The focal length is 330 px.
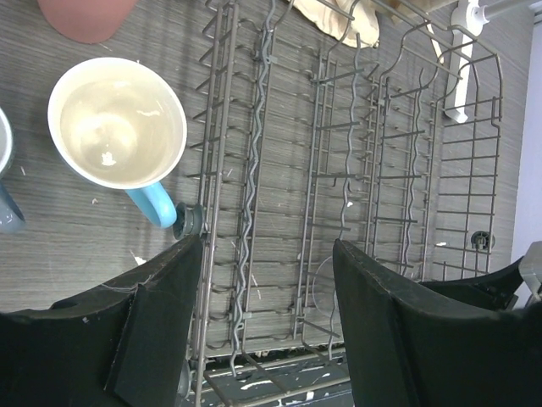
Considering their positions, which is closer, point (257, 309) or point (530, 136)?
point (257, 309)

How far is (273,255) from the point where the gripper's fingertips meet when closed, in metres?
0.248

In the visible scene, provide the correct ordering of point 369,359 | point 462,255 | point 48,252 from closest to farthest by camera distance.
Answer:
point 369,359, point 48,252, point 462,255

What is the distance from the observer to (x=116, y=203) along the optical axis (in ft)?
0.991

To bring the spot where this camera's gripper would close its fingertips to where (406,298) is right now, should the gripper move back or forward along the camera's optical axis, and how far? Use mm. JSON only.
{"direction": "back", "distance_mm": 70}

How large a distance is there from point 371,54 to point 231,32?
0.950 feet

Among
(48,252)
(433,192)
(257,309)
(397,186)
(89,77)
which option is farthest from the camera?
(433,192)

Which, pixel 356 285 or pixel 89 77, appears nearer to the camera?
pixel 356 285

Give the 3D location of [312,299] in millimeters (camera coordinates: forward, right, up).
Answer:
(425, 54, -122)

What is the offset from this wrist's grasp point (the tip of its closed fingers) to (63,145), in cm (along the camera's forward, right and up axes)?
(4.5, -12.0, 5.2)

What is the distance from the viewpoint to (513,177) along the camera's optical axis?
28.29 inches

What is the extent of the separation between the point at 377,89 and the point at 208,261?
36.4cm

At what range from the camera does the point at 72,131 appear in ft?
0.685

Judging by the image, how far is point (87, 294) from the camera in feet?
0.266

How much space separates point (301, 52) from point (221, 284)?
11.47 inches

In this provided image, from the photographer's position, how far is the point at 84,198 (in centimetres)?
28.8

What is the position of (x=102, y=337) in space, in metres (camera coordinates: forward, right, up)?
(0.062, -0.032, -0.025)

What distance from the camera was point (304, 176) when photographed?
1.359ft

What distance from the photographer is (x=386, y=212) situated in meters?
0.498

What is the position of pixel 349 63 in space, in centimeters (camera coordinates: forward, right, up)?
(44.8, 10.6, 19.2)

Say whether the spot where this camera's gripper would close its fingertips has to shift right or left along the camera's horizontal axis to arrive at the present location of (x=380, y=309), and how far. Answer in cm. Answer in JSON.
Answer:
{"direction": "right", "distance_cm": 3.1}

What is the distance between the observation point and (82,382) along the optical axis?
0.060m

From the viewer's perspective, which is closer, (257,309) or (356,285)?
(356,285)

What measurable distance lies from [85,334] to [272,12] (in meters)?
0.403

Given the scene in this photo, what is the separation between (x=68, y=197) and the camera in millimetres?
282

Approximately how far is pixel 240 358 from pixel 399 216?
313mm

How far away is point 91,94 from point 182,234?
112 mm
